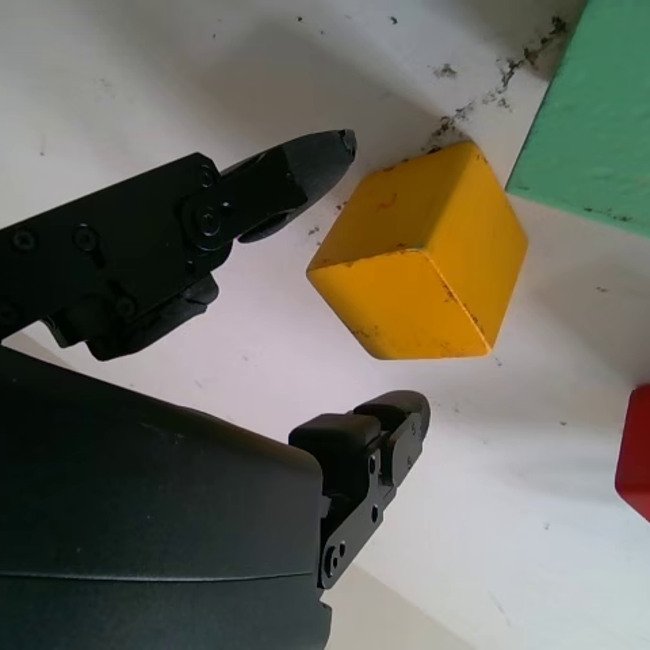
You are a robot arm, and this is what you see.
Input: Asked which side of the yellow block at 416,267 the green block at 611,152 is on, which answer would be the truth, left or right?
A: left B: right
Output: B
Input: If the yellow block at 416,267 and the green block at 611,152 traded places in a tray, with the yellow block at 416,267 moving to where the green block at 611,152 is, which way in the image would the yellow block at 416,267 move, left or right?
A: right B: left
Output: A
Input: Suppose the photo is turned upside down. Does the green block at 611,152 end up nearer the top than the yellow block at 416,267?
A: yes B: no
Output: B
